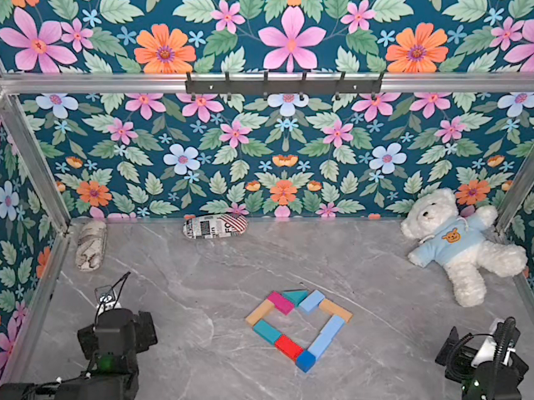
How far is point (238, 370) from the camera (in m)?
0.96
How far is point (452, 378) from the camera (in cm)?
81.8
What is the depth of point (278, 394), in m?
0.93
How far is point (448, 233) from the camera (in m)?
1.08
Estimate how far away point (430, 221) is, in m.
1.10
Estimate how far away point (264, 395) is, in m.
0.93
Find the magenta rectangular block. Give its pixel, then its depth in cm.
(281, 303), 105.0 cm
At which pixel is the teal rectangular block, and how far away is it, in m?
(264, 328), 1.017 m
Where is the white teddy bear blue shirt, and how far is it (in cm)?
(451, 237), 107.2 cm
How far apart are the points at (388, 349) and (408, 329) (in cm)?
6.9
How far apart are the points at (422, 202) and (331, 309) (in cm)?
37.1
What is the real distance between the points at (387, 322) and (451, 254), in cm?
22.3
